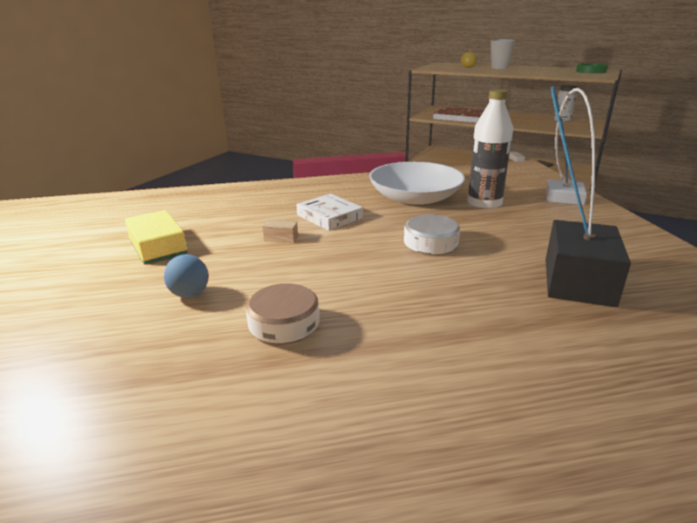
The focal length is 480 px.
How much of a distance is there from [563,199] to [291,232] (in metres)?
0.517

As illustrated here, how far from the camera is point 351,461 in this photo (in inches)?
16.16

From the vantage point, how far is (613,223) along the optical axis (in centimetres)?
83.0

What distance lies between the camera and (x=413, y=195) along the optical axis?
34.05 inches

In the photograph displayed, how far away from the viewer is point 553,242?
0.645 m

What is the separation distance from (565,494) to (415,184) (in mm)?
710

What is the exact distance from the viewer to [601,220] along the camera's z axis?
0.844m

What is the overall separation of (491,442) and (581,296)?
0.276 metres

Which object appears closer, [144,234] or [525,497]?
[525,497]

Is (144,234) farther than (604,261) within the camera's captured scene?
Yes

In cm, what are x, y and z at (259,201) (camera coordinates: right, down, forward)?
(-17.5, -11.7, 94.7)

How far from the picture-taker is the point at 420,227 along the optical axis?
0.743 meters

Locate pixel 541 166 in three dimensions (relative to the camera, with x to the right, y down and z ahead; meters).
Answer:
(0.446, -0.220, 1.118)

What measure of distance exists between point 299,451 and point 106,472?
161 millimetres

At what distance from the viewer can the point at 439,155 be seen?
2.064m

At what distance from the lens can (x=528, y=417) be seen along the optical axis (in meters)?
0.450

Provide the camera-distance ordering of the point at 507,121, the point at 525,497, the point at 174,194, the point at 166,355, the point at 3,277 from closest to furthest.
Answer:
the point at 525,497, the point at 166,355, the point at 3,277, the point at 507,121, the point at 174,194
